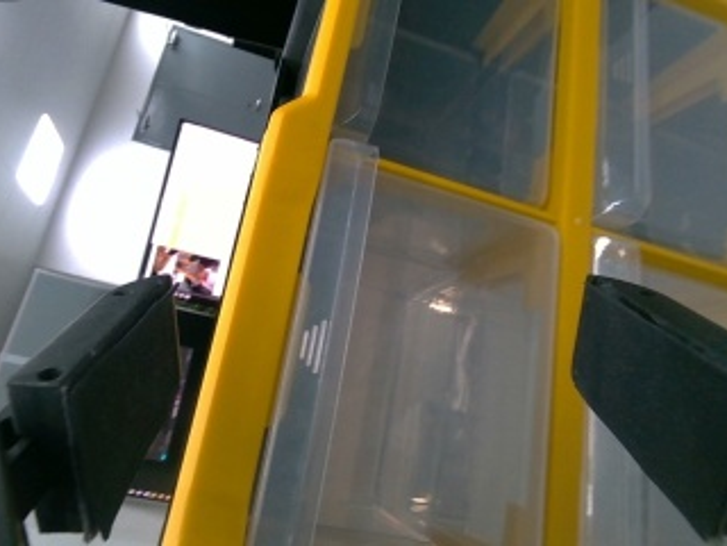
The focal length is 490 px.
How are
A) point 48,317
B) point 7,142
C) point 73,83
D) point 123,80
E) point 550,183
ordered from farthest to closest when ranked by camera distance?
point 123,80, point 73,83, point 7,142, point 48,317, point 550,183

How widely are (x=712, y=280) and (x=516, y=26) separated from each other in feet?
0.397

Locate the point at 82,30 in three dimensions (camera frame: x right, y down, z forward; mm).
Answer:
(-2071, -1787, 3459)

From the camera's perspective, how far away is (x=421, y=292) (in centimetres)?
15.1

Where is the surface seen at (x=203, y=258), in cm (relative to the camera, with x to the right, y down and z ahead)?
(-56.6, -5.1, 169.9)

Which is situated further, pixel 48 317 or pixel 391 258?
pixel 48 317

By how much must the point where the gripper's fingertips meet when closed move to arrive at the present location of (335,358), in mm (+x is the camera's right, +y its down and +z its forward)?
(-8, 14, 13)

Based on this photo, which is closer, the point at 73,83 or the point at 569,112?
the point at 569,112

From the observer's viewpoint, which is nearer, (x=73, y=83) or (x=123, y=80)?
(x=73, y=83)

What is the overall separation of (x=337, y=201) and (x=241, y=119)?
418.6 centimetres

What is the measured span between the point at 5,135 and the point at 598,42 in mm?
3645

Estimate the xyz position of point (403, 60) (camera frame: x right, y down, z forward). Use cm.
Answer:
(1.4, -7.4, 17.4)

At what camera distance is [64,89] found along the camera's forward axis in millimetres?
3415

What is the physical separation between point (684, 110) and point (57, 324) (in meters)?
2.178

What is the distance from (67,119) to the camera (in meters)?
3.508

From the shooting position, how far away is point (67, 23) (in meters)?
3.267

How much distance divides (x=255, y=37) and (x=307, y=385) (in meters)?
1.325

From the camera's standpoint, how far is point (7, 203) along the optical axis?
3025mm

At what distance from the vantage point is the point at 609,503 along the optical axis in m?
0.148

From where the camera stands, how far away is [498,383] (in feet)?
0.494

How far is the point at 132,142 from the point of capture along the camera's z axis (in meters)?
3.794

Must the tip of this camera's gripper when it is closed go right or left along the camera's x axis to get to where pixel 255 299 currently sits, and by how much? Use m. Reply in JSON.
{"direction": "left", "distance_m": 0.028}

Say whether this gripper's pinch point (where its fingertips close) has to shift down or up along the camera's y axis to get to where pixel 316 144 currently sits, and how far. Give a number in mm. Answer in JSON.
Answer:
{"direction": "up", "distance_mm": 43}

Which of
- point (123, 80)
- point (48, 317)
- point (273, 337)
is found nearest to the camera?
point (273, 337)

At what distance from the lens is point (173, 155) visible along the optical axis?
1676 mm

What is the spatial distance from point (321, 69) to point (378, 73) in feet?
0.058

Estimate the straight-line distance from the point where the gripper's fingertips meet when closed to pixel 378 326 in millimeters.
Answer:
32
